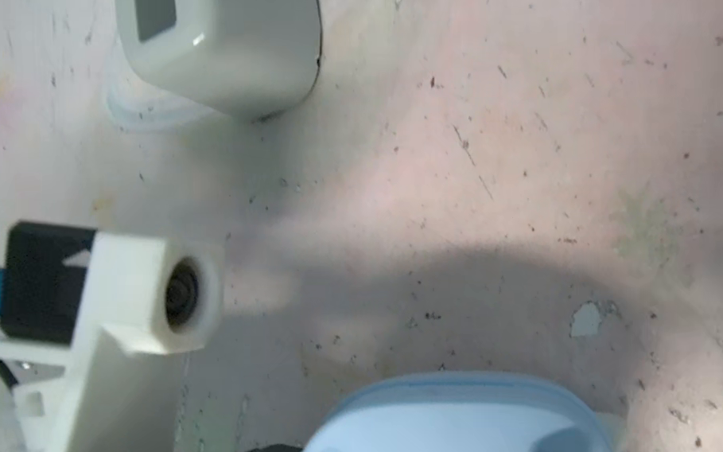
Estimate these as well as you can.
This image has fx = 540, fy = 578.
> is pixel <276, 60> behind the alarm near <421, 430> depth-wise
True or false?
true
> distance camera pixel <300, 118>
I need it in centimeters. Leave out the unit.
25
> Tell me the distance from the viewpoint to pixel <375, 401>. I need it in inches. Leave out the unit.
5
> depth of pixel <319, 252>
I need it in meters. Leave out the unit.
0.24
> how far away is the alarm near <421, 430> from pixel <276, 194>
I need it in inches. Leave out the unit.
6
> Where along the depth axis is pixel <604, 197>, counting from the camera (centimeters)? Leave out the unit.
16
